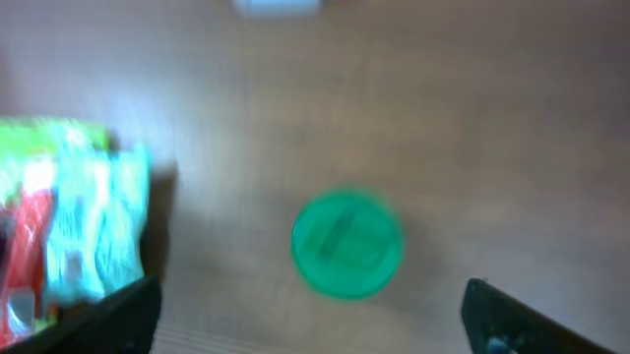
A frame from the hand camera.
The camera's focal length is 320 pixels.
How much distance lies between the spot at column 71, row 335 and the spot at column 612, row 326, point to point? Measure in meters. 0.338 m
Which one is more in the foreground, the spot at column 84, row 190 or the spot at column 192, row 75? the spot at column 84, row 190
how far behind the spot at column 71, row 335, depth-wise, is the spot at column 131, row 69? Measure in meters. 0.253 m
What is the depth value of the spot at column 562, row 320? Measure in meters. 0.243 m
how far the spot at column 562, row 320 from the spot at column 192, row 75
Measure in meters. 0.378 m
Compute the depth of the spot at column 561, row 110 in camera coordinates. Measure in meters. 0.276 m
